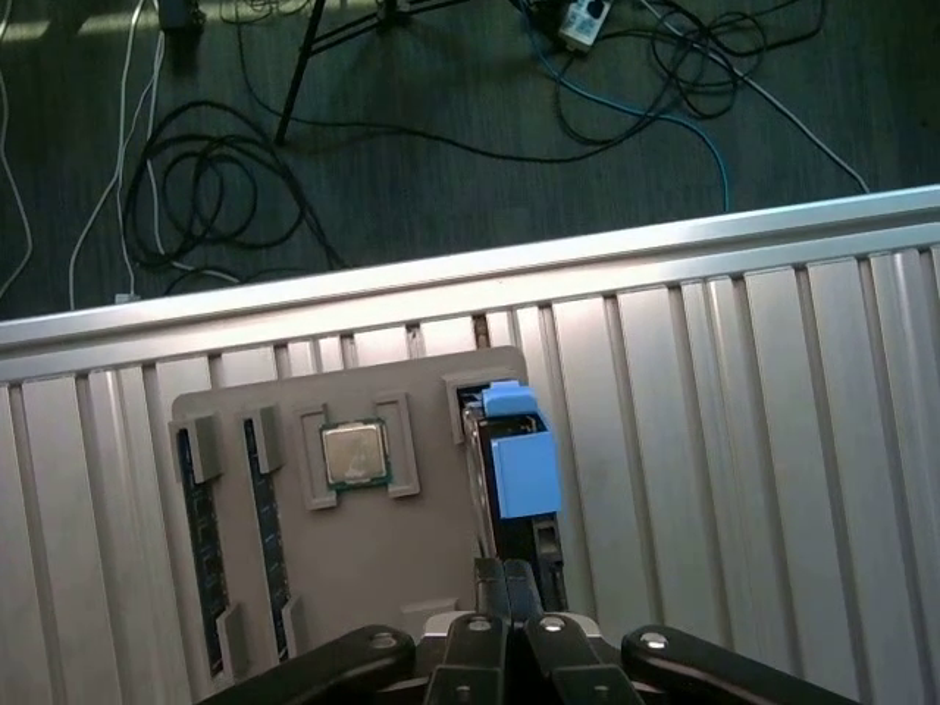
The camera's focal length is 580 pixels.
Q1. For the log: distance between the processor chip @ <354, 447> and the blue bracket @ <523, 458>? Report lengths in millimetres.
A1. Around 160 mm.

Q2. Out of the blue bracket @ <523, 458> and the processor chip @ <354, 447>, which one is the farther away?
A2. The processor chip.

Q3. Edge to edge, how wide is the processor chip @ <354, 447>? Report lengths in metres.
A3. Around 0.035 m.

